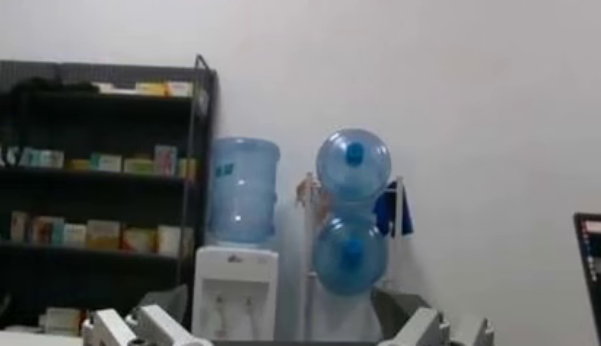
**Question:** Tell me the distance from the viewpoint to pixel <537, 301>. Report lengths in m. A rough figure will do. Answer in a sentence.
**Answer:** Pixel <537, 301> lies at roughly 2.1 m from the camera.

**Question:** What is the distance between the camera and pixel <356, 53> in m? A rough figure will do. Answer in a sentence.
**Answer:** Pixel <356, 53> sits 2.2 m from the camera.

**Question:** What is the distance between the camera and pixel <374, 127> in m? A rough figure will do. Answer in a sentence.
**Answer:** Pixel <374, 127> has a depth from the camera of 2.2 m.

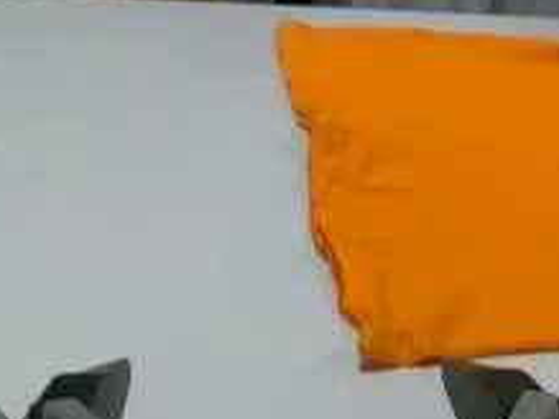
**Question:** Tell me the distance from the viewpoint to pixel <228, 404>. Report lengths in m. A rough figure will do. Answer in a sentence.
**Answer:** Pixel <228, 404> lies at roughly 0.3 m from the camera.

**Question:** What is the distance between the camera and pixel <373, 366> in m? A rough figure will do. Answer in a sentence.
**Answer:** Pixel <373, 366> sits 0.3 m from the camera.

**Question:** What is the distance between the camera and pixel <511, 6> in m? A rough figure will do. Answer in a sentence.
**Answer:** Pixel <511, 6> has a depth from the camera of 2.2 m.

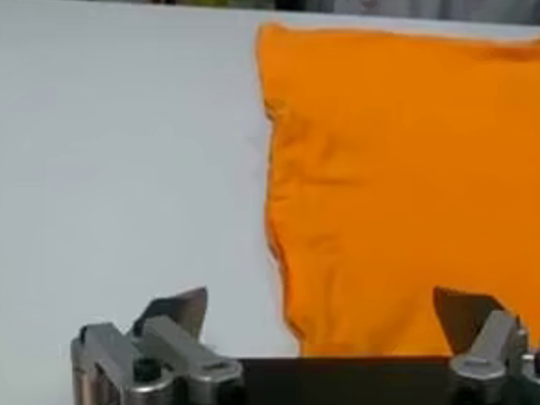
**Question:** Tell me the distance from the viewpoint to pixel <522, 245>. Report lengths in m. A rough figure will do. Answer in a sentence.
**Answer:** Pixel <522, 245> lies at roughly 0.3 m from the camera.

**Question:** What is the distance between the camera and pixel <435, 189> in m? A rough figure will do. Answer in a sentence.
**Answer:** Pixel <435, 189> sits 0.3 m from the camera.

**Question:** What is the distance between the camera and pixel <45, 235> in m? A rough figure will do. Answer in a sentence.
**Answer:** Pixel <45, 235> has a depth from the camera of 0.3 m.

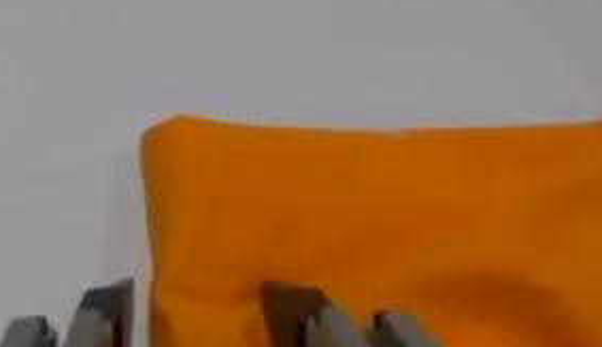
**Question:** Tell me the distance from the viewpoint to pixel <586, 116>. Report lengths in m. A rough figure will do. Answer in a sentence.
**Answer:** Pixel <586, 116> lies at roughly 0.4 m from the camera.

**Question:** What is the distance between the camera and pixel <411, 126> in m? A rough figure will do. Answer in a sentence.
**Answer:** Pixel <411, 126> sits 0.4 m from the camera.

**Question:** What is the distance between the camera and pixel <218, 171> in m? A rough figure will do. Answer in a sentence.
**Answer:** Pixel <218, 171> has a depth from the camera of 0.3 m.

